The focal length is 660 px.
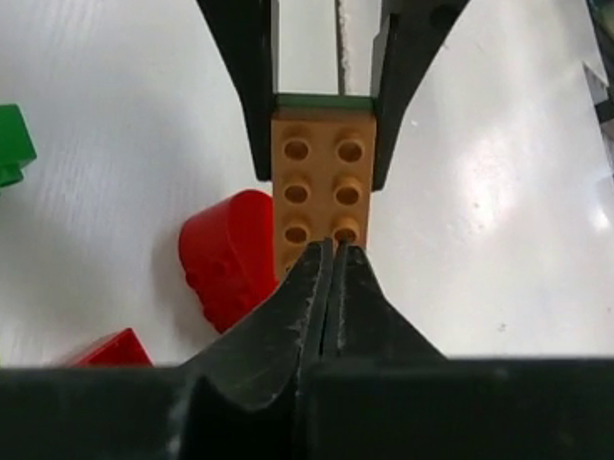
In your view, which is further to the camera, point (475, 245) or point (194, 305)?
point (475, 245)

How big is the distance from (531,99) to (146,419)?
0.684m

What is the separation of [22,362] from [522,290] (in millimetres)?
380

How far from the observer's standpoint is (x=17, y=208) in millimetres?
239

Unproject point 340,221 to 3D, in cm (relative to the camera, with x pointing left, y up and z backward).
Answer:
(-1.1, 0.3, -21.2)

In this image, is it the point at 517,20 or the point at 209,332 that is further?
the point at 517,20

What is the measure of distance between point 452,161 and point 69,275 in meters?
0.314

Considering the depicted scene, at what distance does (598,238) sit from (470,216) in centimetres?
27.7

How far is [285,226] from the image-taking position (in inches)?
8.31

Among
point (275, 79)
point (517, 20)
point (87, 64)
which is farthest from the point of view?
point (517, 20)

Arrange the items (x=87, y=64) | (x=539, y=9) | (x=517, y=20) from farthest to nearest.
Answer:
(x=539, y=9)
(x=517, y=20)
(x=87, y=64)

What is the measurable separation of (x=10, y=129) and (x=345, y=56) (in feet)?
0.838

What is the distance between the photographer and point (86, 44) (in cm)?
27.9

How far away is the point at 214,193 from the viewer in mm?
308

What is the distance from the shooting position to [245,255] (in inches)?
10.48

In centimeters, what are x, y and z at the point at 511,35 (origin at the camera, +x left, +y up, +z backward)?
(-22.0, 20.9, -67.5)

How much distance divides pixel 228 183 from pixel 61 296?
0.101 m

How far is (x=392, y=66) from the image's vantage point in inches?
7.09

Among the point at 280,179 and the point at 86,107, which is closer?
the point at 280,179

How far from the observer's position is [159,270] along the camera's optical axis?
0.274 metres

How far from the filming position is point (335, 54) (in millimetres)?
420

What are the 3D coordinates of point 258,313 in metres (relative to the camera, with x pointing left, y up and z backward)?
(0.007, -0.013, -0.105)

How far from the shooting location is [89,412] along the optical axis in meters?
0.034
